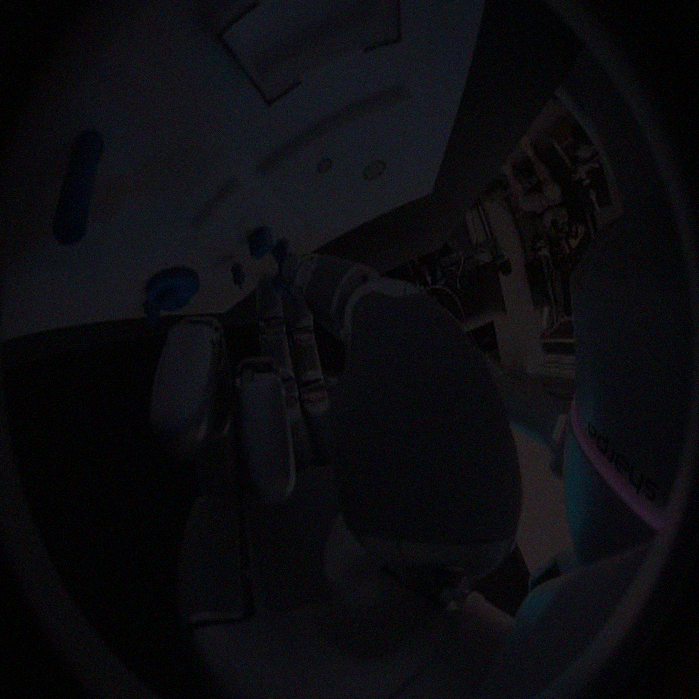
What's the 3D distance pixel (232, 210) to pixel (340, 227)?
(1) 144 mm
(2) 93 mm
1
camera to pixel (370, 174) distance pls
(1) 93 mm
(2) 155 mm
2
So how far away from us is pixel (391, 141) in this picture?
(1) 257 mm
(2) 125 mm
2
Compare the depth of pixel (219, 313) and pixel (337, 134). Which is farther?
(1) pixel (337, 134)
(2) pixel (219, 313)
2
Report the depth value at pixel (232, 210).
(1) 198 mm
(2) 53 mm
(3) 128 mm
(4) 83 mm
3
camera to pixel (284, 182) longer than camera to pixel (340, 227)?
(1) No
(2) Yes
1
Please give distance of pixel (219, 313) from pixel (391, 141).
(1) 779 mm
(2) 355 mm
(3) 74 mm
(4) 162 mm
2
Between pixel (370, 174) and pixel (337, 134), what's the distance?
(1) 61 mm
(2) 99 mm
1
